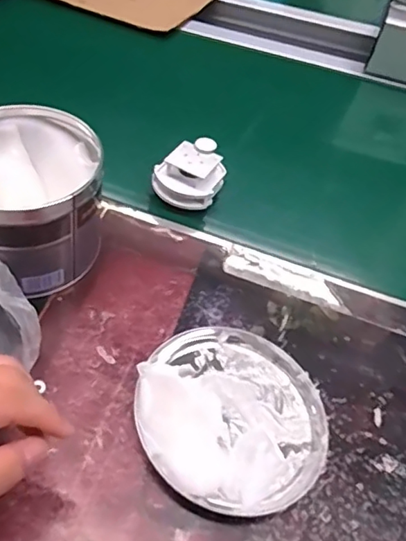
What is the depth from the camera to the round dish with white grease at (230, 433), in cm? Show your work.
Opposite edges: (134, 423), (328, 424)
True span across the line of sight ≈ 13.4 cm
Span in pixels = √((328 - 134)² + (424 - 423)²) = 194 px
Focal length ≈ 540 px
Distance from the camera = focal length × true span / span in pixels = 540 × 13.4 / 194 = 37.3 cm
